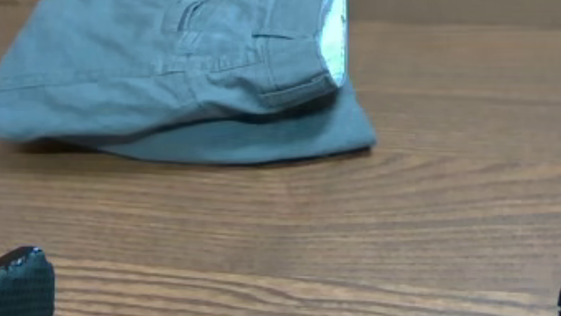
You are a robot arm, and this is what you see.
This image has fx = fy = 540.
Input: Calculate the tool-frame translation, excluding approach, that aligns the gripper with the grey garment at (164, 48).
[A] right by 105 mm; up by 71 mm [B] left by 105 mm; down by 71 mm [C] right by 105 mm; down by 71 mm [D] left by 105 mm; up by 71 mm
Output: [B] left by 105 mm; down by 71 mm
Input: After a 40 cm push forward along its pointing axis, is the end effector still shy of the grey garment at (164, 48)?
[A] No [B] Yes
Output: [A] No
